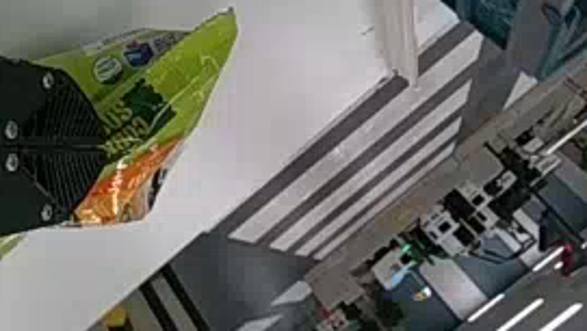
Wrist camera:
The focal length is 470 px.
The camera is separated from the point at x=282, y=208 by 11.6 ft.
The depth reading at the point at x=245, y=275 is 14.7 ft.
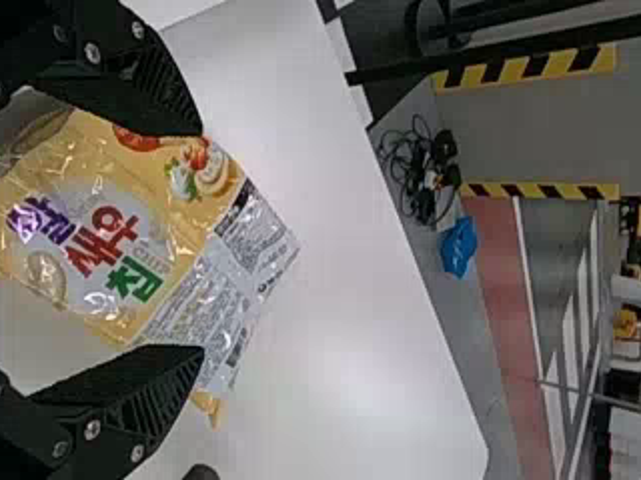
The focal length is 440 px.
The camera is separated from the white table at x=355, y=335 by 1.8 ft.
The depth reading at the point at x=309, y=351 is 1.6 ft.
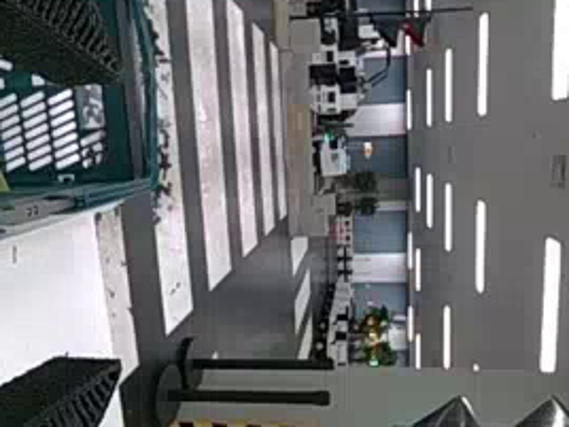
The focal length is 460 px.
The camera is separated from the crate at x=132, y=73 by 1.3 ft.
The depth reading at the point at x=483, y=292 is 19.9 ft.
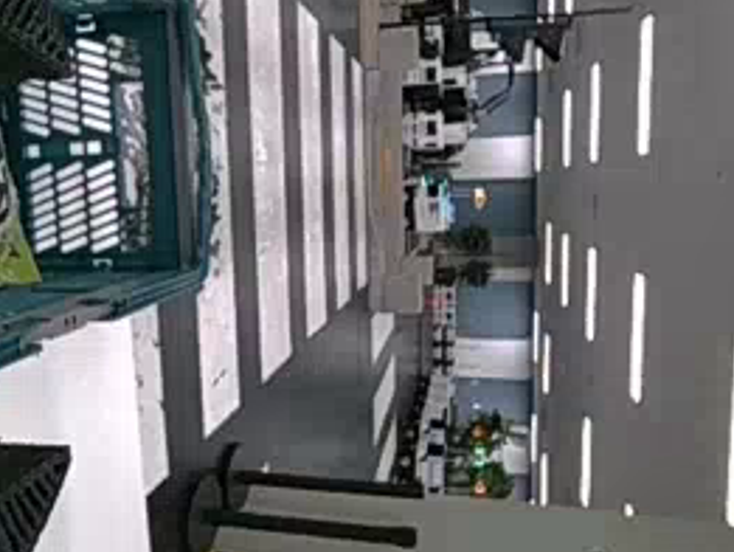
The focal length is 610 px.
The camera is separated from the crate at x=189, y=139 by 1.3 ft.
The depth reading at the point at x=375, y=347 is 23.3 ft.
